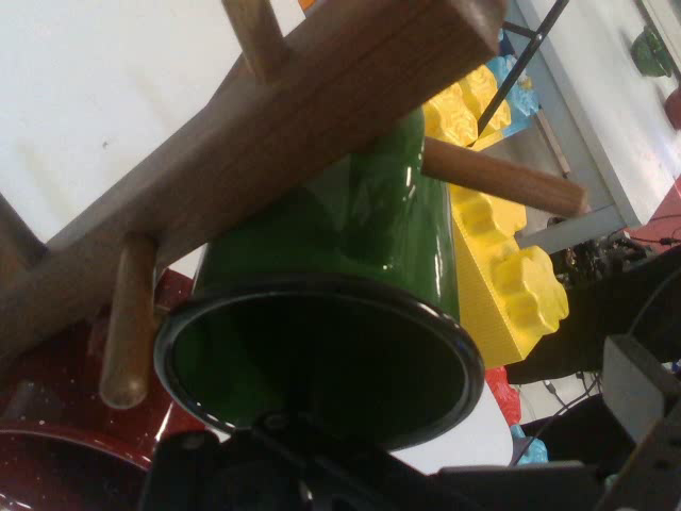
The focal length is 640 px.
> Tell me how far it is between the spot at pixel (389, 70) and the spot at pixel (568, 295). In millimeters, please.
My estimate is 1080 mm.
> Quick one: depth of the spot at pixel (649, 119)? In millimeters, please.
Around 1682 mm.
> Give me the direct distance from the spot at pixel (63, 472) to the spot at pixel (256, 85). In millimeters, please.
I'd say 234 mm.
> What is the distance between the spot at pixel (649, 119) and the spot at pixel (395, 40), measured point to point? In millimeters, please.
Just about 1777 mm.
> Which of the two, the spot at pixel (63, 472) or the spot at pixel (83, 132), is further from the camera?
Farther: the spot at pixel (83, 132)
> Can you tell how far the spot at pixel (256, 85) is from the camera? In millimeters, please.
Looks like 139 mm.
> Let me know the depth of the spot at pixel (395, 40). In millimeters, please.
About 119 mm.
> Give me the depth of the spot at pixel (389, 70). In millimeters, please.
Somewhere near 124 mm.
